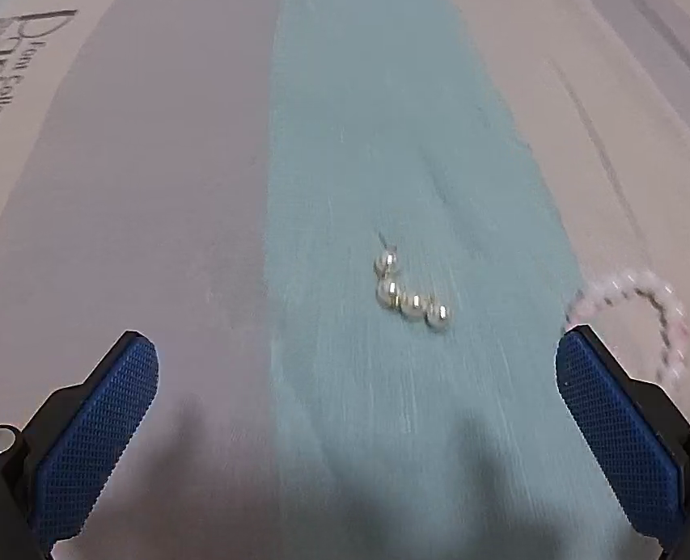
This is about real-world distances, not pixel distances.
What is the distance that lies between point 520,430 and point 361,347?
7.1 centimetres

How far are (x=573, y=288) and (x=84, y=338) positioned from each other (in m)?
0.217

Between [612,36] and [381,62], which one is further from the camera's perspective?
[612,36]

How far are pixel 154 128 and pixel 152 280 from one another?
0.327ft

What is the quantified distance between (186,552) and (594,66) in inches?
14.97

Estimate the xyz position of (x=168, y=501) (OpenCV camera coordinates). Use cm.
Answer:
(-6.4, 8.3, 16.2)

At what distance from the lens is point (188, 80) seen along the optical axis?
0.919 feet

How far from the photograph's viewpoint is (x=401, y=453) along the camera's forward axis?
0.579 ft

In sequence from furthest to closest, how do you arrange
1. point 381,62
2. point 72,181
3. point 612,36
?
point 612,36 > point 381,62 > point 72,181

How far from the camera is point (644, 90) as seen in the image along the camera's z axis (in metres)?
0.297

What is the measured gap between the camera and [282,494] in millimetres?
166

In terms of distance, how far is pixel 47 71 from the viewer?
11.22 inches

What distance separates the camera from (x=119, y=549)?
15.1 centimetres

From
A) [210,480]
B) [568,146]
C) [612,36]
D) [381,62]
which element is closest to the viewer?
[210,480]

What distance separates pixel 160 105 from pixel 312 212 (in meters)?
0.122

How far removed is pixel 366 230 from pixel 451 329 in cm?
6.0

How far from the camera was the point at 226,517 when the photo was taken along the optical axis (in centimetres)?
16.1

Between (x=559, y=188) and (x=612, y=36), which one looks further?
(x=612, y=36)

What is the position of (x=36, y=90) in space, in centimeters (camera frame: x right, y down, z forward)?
(-21.3, -12.1, 27.4)

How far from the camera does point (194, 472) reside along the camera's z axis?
16.9 centimetres

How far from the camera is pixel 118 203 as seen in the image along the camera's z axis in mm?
228

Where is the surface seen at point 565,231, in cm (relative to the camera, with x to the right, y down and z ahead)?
(11.0, -2.2, 23.0)

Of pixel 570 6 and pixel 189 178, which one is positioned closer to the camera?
pixel 189 178
